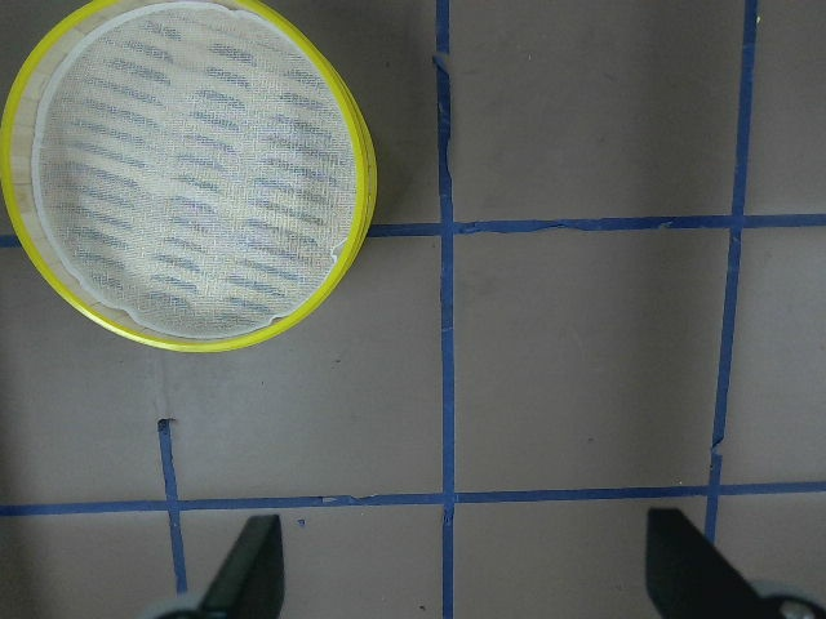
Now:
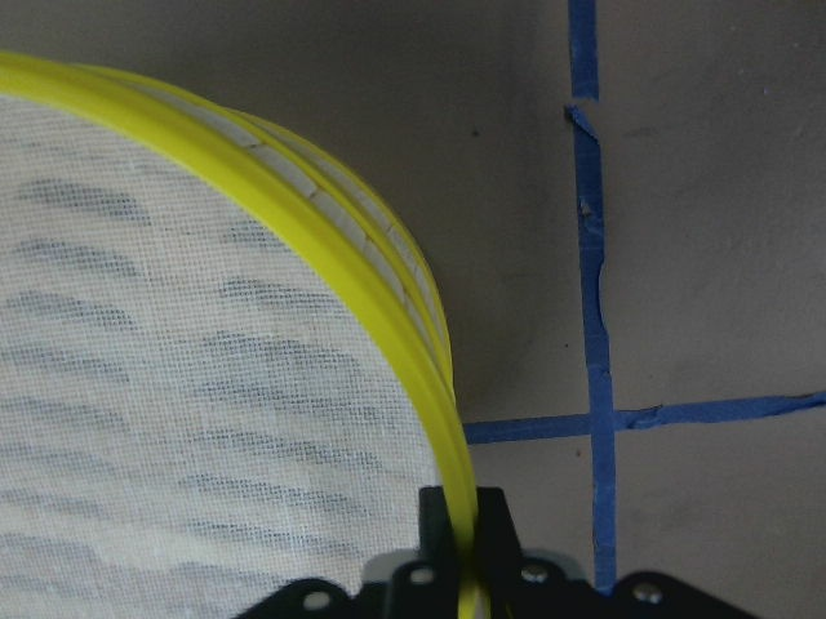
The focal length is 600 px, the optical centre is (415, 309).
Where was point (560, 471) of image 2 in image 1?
[424, 256]
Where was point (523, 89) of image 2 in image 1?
[412, 45]
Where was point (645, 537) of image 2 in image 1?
[469, 298]
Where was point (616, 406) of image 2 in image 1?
[454, 220]
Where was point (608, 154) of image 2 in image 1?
[453, 82]
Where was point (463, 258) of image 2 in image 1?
[378, 130]
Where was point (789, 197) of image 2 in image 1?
[542, 112]
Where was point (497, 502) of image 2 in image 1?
on the gripper
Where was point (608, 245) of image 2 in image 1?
[452, 130]
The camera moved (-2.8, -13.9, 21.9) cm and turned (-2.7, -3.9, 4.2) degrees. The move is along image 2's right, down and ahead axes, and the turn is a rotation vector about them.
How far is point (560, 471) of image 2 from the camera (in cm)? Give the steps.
In image 1: (424, 256)
Lens distortion: small
With the camera's turn undone = (424, 256) rotated by (2.7, 3.9, -4.2) degrees = (460, 225)
Shift in y = 225 - 471 = -246 px
Pixels from centre = 225 - 309 = -84 px
Depth = (focal length * move down - pixels from centre * move ahead) / shift = (600 * (-13.9) - (-84) * 21.9) / (-246) = (-8340 - (-1839.6)) / (-246) = -6500.4 / (-246) = 26.4 cm
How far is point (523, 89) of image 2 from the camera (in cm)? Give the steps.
In image 1: (412, 45)
Lens distortion: small
With the camera's turn undone = (412, 45) rotated by (2.7, 3.9, -4.2) degrees = (432, 10)
Shift in x = 432 - 523 = -91 px
Pixels from centre = 432 - 415 = 17 px
Depth = (focal length * move right - pixels from centre * move ahead) / shift = (600 * (-2.8) - 17 * 21.9) / (-91) = (-1680 - 372.3) / (-91) = -2052.3 / (-91) = 22.6 cm
